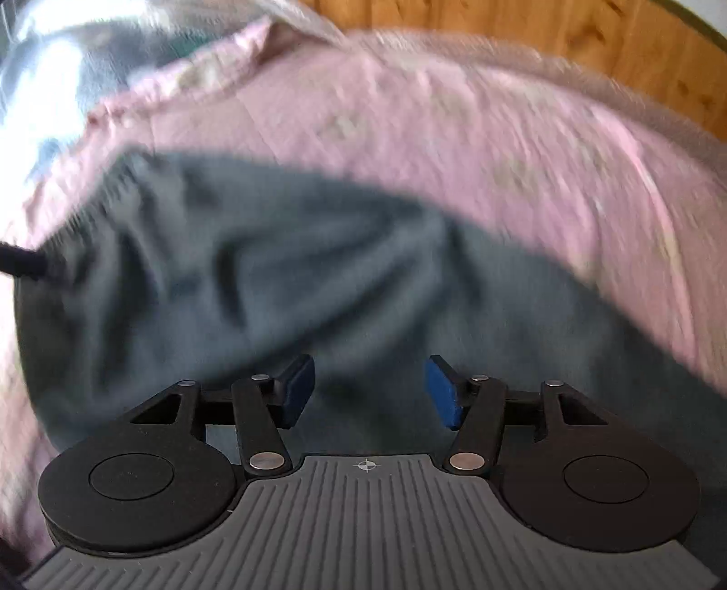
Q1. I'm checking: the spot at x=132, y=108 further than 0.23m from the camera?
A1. Yes

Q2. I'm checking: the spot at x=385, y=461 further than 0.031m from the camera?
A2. Yes

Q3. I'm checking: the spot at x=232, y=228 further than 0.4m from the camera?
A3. No

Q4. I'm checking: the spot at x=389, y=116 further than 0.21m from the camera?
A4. Yes

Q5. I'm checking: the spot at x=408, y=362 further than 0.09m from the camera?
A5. Yes

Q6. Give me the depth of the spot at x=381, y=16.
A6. About 36.6cm

